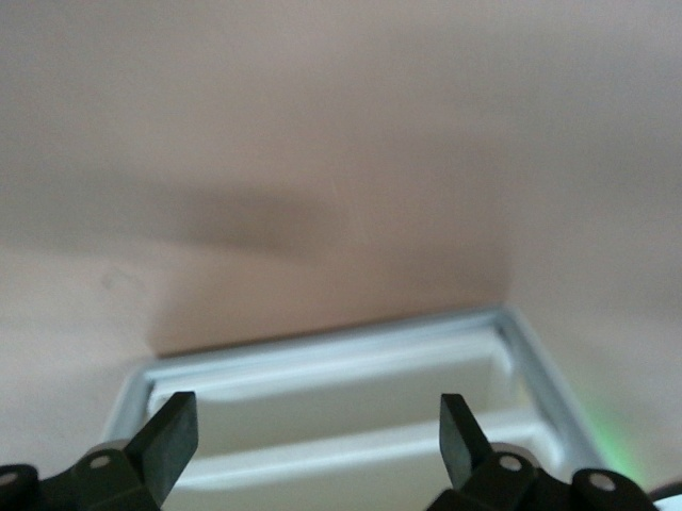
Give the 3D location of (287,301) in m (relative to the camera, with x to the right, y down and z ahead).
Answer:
(-0.040, 0.029, 0.290)

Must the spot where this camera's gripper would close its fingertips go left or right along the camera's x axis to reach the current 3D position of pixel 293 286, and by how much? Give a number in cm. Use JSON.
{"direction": "left", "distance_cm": 2.4}

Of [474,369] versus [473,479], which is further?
[474,369]

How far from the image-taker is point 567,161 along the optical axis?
241mm

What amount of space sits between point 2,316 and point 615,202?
0.413 metres

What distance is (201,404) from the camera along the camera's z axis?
1.011 ft

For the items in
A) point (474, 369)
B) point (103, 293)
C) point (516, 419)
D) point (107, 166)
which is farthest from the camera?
point (474, 369)

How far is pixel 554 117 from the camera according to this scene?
224 millimetres

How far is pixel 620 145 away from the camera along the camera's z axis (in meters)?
0.238

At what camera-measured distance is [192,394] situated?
0.148m

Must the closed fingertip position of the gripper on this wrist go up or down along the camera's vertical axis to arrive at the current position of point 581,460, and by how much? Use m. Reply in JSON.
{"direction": "down", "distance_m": 0.043}

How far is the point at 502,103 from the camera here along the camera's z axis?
0.217m

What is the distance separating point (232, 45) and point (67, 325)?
0.226 m

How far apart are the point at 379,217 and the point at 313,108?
0.253 ft

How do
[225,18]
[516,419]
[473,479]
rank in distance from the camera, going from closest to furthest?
[473,479] → [225,18] → [516,419]

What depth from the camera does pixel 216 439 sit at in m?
0.324

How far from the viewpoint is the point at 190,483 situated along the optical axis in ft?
0.791

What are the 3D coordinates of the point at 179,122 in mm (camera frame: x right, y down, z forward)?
(-84, -70, 211)

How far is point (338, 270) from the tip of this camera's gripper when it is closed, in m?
0.126

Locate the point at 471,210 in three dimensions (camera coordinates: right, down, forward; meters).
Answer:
(0.079, -0.031, 0.256)

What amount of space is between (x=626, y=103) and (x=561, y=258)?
0.105 m

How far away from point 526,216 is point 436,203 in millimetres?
62

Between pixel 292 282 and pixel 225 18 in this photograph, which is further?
pixel 292 282

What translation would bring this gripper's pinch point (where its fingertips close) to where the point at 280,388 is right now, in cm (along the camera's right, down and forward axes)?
(-3.7, 3.4, 14.5)

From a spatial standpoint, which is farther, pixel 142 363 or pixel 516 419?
pixel 142 363

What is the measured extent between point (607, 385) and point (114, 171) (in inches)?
17.29

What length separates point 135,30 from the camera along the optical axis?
18.5cm
